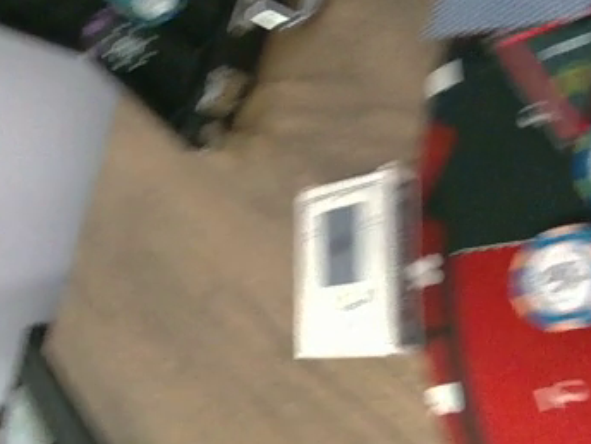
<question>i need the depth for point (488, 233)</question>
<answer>29.6cm</answer>
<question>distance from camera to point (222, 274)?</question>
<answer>45.1cm</answer>
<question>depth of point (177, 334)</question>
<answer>48.5cm</answer>
